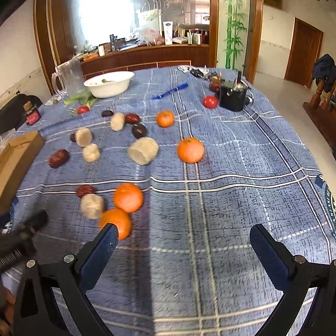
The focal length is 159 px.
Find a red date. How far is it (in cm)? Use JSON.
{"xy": [85, 190], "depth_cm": 17.8}
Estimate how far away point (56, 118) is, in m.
0.34
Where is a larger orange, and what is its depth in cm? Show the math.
Pixel: (190, 150)
Opposite edges: (177, 150), (204, 150)
Apparent size = 204 - 177 = 27 px
Real size: about 3.7 cm
Depth = focal length * real size / apparent size = 159 * 3.7 / 27 = 21.8 cm
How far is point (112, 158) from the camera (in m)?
0.23
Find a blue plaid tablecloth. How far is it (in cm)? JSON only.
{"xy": [238, 207], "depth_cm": 17.0}
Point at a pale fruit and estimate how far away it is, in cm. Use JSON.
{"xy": [92, 205], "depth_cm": 15.3}
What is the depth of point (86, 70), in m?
0.79
